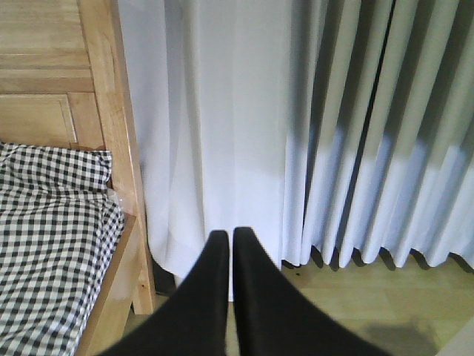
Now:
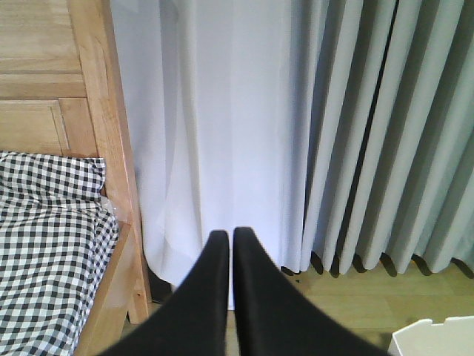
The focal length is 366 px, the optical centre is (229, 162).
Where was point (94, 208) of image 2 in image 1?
[101, 199]
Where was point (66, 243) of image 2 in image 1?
[75, 231]
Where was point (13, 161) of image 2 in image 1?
[23, 153]
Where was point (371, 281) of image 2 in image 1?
[370, 275]
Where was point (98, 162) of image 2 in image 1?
[104, 154]
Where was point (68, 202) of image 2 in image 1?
[76, 192]
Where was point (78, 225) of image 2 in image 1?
[86, 214]
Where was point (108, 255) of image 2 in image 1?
[114, 244]
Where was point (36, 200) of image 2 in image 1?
[45, 191]
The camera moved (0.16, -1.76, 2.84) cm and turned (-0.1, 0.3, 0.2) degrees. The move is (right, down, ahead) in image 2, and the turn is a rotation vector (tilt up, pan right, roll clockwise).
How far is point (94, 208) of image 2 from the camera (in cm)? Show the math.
Match in image 1: (101, 199)
Lens distortion: small
With the camera's turn undone = (101, 199) rotated by (0.1, -0.3, -0.2) degrees = (99, 199)
Disparity in y = 199 − 208 = -9 px, too small to triangulate
Estimated depth ≈ 83.9 cm
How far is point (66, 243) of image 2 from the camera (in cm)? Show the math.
Match in image 1: (75, 231)
Lens distortion: small
With the camera's turn undone = (75, 231) rotated by (0.1, -0.3, -0.2) degrees = (73, 231)
Disparity in y = 231 − 243 = -12 px
Pixels from centre = 231 − 162 = 69 px
Depth = (focal length × move down − pixels from centre × move ahead) / disparity = (366 × (-1.76) − 69 × 2.84) / (-12) = (-644.16 − 195.96) / (-12) = -840.12 / (-12) = 70.0 cm
